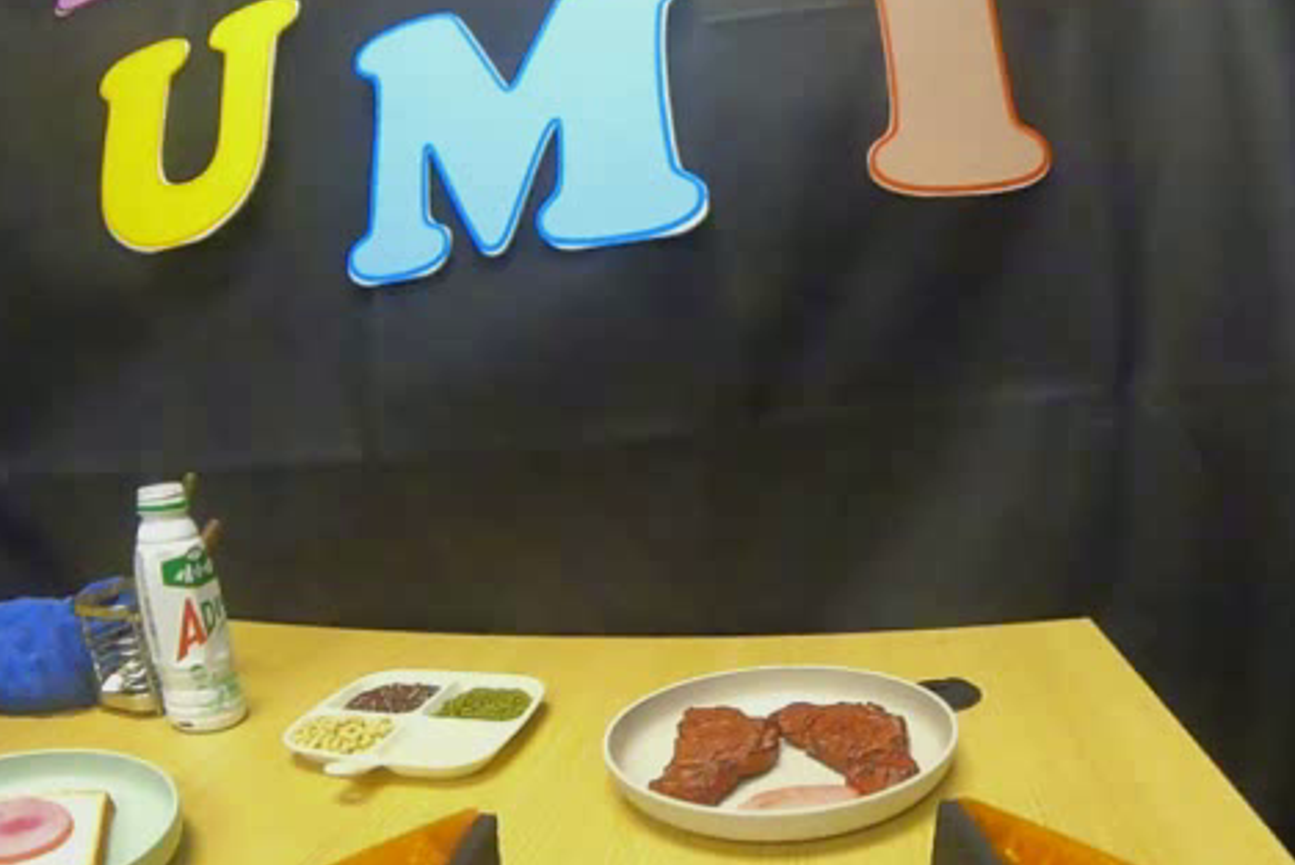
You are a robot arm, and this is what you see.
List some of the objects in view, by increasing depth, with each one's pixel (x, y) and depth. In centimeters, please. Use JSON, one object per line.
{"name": "brown meat slice", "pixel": [865, 744], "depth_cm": 46.6}
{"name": "brown meat slice", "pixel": [716, 750], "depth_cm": 47.4}
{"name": "white plate", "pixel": [639, 742], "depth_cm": 50.9}
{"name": "white plate", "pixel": [421, 744], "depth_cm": 52.2}
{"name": "white bottle", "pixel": [189, 645], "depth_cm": 55.2}

